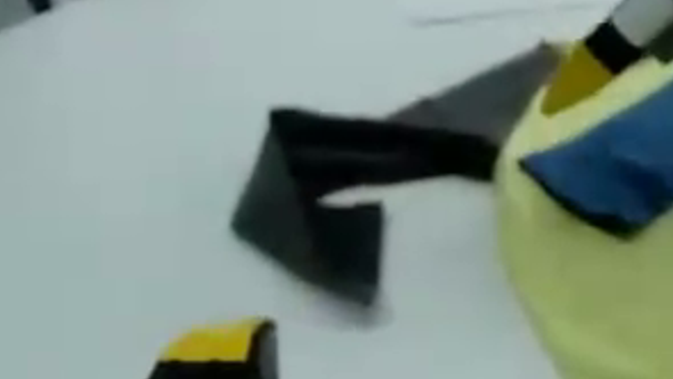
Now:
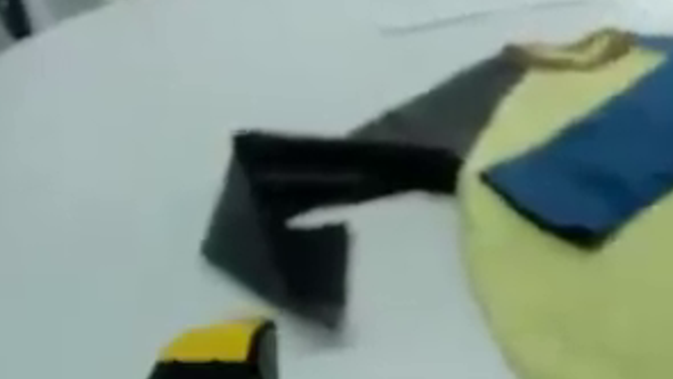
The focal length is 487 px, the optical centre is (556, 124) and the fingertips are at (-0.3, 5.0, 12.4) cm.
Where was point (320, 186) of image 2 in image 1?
[357, 164]
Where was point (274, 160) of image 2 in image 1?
[311, 138]
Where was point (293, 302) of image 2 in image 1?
[327, 279]
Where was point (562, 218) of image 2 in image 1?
[598, 206]
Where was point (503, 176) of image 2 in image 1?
[540, 165]
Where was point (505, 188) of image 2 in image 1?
[543, 176]
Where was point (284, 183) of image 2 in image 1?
[320, 160]
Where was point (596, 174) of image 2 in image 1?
[631, 168]
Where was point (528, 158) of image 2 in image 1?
[564, 149]
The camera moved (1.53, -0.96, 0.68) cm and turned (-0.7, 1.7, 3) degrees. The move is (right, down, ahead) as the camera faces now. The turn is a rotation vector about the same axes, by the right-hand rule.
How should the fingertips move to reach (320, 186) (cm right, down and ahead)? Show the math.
In image 1: (357, 164)
Lens distortion: too large to triangulate
Depth by eye ~ 29.0 cm
Right of the camera ~ -15.4 cm
Down from the camera ~ 4.0 cm
From the fingertips = (right, down, depth) - fingertips = (-15.4, 4.0, 29.0) - (-0.3, 5.0, 12.4) = (-15.1, -1.0, 16.6) cm
Would the fingertips close on that exact spot? no
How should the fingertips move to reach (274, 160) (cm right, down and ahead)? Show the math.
In image 1: (311, 138)
Lens distortion: too large to triangulate
Depth by eye ~ 28.5 cm
Right of the camera ~ -18.8 cm
Down from the camera ~ 2.5 cm
From the fingertips = (right, down, depth) - fingertips = (-18.8, 2.5, 28.5) - (-0.3, 5.0, 12.4) = (-18.5, -2.5, 16.1) cm
Would the fingertips close on that exact spot? no
